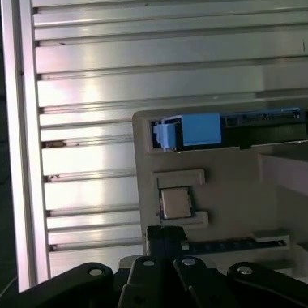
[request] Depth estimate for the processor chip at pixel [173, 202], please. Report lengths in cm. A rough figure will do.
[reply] 36 cm
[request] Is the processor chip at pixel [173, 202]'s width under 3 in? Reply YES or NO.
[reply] YES
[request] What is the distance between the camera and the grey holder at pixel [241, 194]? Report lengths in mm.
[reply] 370 mm
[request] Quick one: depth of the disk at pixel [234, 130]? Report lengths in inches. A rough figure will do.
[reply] 9 in
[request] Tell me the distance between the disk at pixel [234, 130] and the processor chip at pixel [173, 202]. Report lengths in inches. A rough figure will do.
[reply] 6 in
